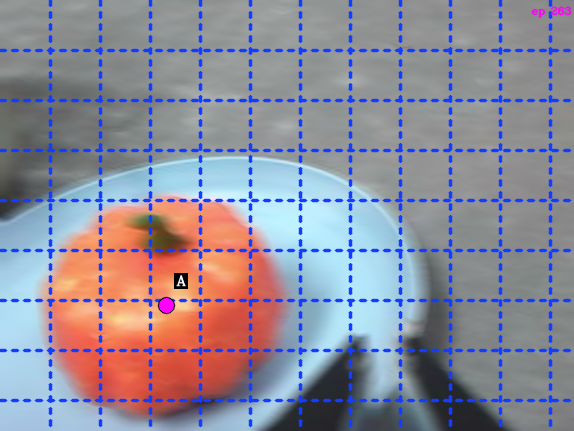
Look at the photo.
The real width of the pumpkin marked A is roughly 77 mm.
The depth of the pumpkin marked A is 235 mm.
